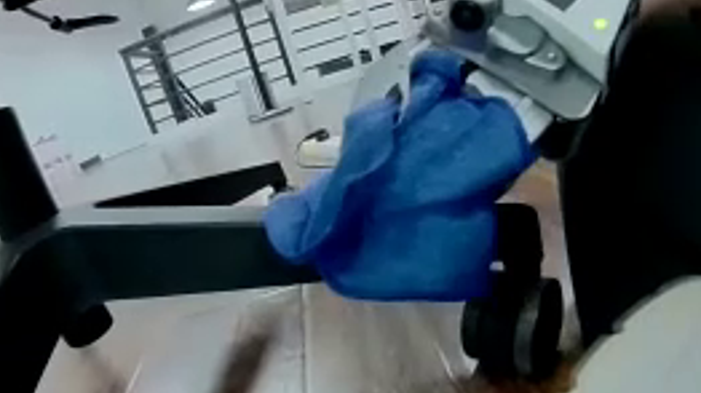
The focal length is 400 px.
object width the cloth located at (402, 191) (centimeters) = 11.4
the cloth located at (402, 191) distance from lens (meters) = 0.165
